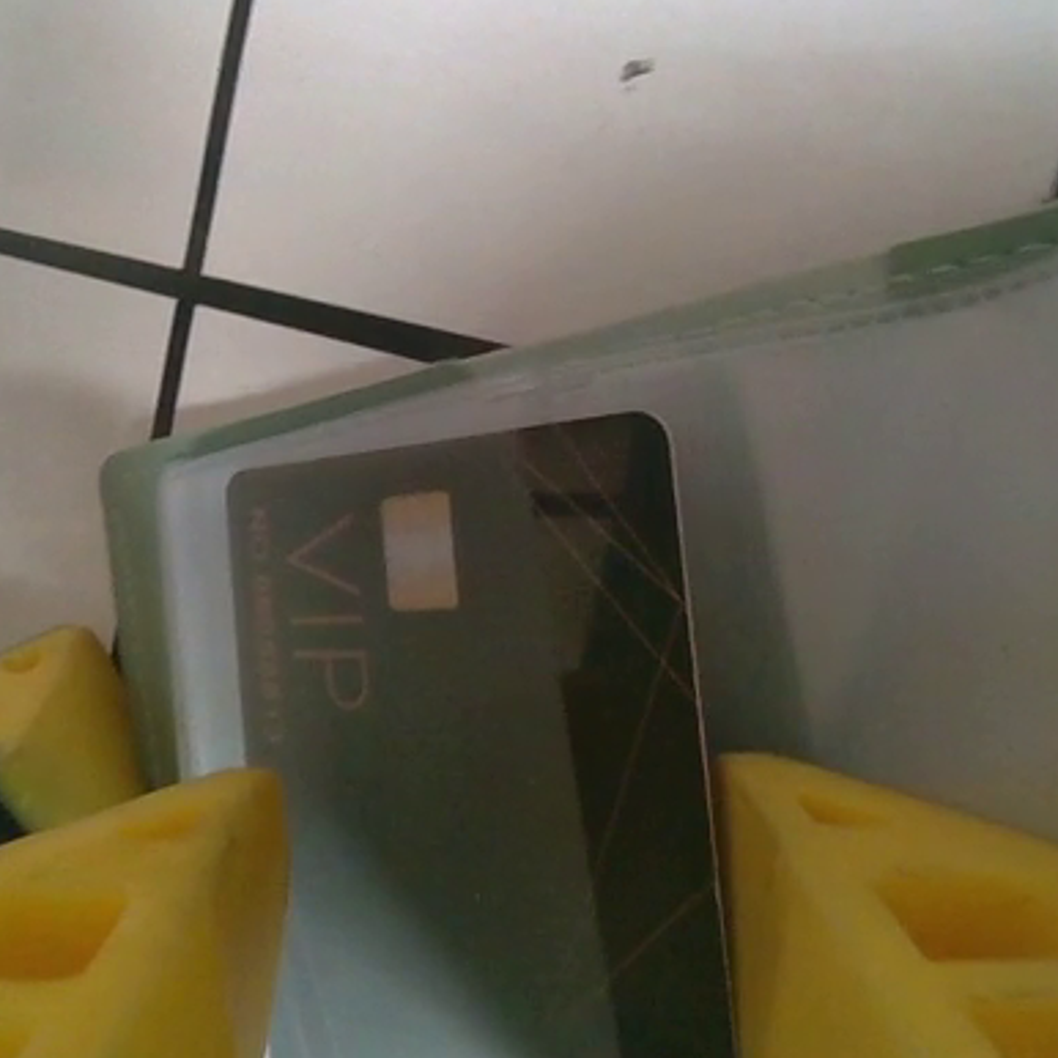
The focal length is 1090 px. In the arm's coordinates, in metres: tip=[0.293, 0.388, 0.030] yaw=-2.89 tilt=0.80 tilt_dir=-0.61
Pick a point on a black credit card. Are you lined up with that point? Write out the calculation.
Black credit card: at (470, 661)
Where the gripper would land if lowered vertically: (532, 806)
Gap right in the picture ≈ -0.005 m
Gap up in the picture ≈ 0.013 m
Picture right, in the arm's axes = (cos(yaw), sin(yaw)) = (cos(-2.89), sin(-2.89)) = (-0.969, -0.249)
Picture up, in the arm's axes = (-sin(yaw), cos(yaw)) = (0.249, -0.969)
Move = gap right · picture right + gap up · picture up = -0.005 · (-0.969, -0.249) + 0.013 · (0.249, -0.969) = (0.008, -0.011) m
Goal = tip + move = (0.293, 0.388) + (0.008, -0.011) = (0.301, 0.377) m
Length of the move = √(0.008² + (-0.011)²) = 0.014 m
Lined up (within 0.02 m)? 0.014 < 0.02, so yes
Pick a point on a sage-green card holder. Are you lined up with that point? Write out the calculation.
Sage-green card holder: at (908, 497)
Where the gripper would land if lowered vertically: (532, 806)
Gap right in the picture ≈ 0.033 m
Gap up in the picture ≈ 0.027 m
Picture right, in the arm's axes = (cos(yaw), sin(yaw)) = (cos(-2.89), sin(-2.89)) = (-0.969, -0.249)
Picture up, in the arm's axes = (-sin(yaw), cos(yaw)) = (0.249, -0.969)
Move = gap right · picture right + gap up · picture up = 0.033 · (-0.969, -0.249) + 0.027 · (0.249, -0.969) = (-0.025, -0.034) m
Goal = tip + move = (0.293, 0.388) + (-0.025, -0.034) = (0.268, 0.354) m
Length of the move = √((-0.025)² + (-0.034)²) = 0.042 m
Lined up (within 0.02 m)? 0.042 ≥ 0.02, so no
